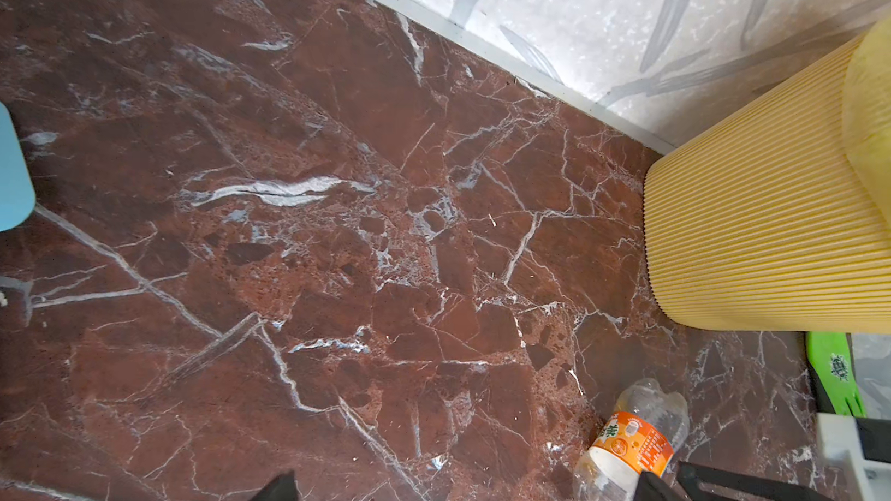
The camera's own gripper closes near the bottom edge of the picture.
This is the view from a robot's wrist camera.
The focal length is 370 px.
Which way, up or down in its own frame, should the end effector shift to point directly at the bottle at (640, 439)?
Down.
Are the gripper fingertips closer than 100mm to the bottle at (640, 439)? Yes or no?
No.
